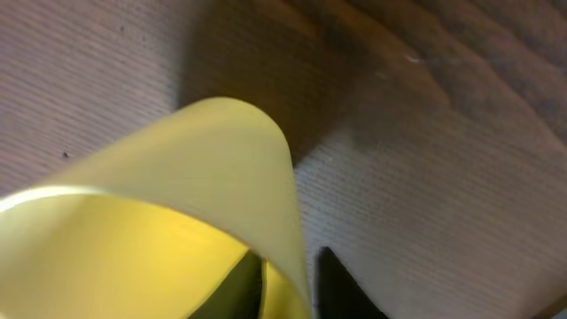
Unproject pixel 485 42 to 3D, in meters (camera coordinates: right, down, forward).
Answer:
(0.075, -0.044, 0.107)

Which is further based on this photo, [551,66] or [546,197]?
[546,197]

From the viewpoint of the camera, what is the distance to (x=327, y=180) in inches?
5.54

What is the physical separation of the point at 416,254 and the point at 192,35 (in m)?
0.16

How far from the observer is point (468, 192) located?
13.8cm

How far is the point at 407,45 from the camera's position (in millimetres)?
110

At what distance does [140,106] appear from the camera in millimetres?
131

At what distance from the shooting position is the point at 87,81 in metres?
0.13

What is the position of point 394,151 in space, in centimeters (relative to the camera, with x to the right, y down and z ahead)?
(5.0, -0.4, 13.1)

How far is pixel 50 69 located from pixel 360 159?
0.14m

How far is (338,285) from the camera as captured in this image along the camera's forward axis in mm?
67

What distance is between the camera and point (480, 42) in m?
0.11

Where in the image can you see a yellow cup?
[178, 195]

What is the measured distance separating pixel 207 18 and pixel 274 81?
0.04m

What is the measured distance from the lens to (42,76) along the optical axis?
0.13 metres

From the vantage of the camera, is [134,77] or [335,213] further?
[335,213]

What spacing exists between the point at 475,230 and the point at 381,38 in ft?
0.36
